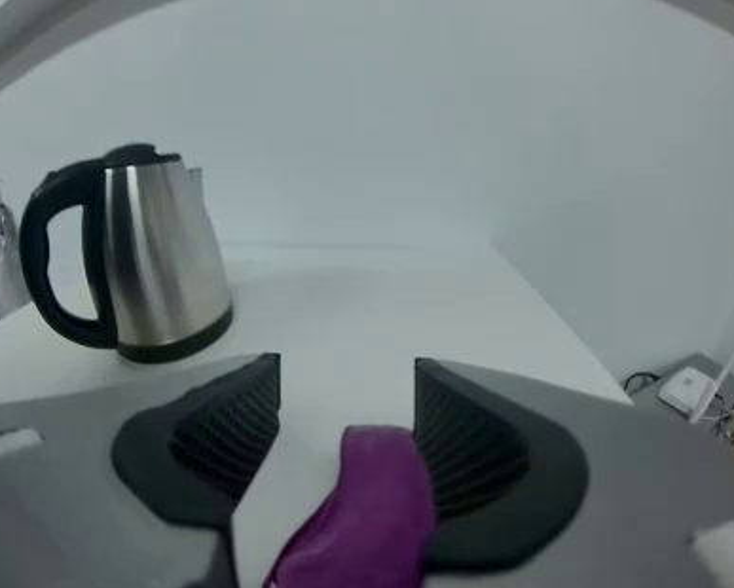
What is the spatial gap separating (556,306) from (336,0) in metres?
0.75

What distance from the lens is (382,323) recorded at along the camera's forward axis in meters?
0.35

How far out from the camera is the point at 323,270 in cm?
46.8

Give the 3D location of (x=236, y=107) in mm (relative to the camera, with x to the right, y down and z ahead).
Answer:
(-246, -343, 424)

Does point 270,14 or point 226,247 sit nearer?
point 270,14

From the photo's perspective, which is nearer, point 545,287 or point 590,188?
point 590,188

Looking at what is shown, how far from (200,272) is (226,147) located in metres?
0.34

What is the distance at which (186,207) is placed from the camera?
0.24 metres

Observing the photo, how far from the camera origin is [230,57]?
14.81 inches

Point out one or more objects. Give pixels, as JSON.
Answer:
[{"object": "purple cloth", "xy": [353, 539]}]

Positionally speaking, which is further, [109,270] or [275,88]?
[275,88]

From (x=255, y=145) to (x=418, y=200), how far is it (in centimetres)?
32.7

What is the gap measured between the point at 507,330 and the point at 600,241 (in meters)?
0.40

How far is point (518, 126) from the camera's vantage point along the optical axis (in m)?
0.42

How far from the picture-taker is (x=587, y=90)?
0.37 metres

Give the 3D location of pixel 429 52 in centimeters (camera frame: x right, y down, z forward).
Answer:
(11.7, -39.6, 36.7)

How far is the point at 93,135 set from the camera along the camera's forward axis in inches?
17.68

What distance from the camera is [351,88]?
40.4cm
